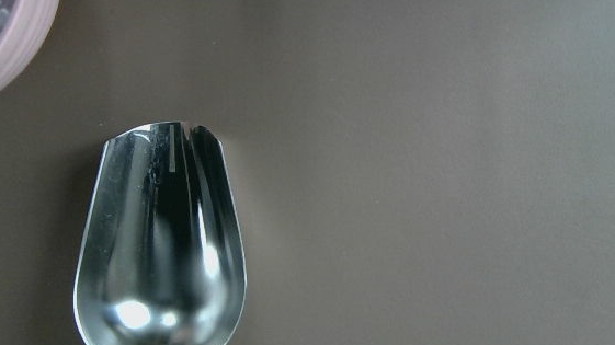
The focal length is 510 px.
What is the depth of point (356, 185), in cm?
33.6
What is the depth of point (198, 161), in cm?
31.6
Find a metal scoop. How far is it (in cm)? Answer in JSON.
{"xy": [161, 278], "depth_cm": 30.5}
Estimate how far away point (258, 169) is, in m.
0.334
